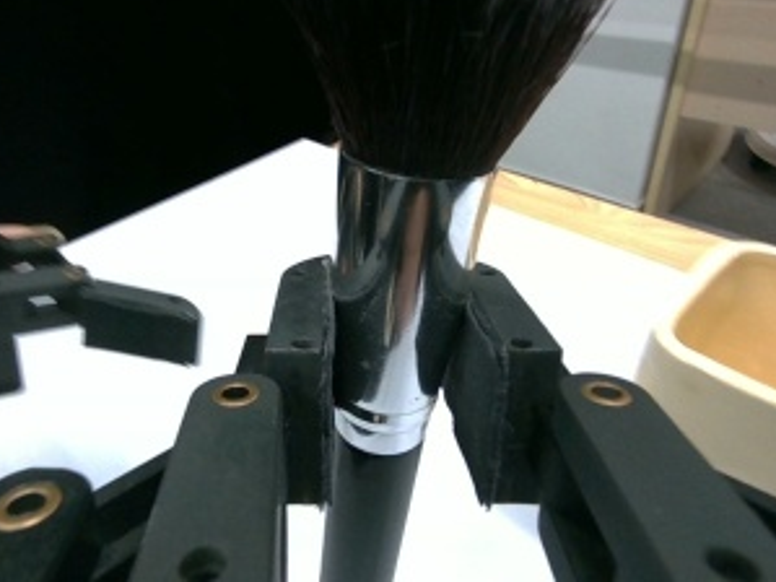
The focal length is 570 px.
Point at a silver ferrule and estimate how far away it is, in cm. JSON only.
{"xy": [408, 216], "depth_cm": 7.6}
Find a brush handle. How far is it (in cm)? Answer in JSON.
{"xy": [375, 479], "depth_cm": 10.7}
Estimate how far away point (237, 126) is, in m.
1.332
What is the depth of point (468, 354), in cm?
8.7
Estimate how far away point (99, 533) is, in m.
0.061
